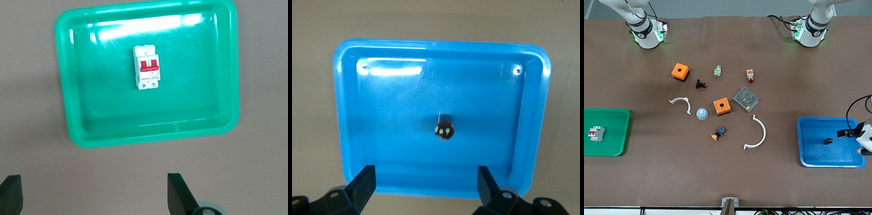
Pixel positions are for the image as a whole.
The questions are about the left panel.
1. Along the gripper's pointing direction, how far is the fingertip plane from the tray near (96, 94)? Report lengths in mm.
333 mm.
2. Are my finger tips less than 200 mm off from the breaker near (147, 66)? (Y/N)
N.
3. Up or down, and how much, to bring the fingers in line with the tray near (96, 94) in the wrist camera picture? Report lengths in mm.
10 mm up.
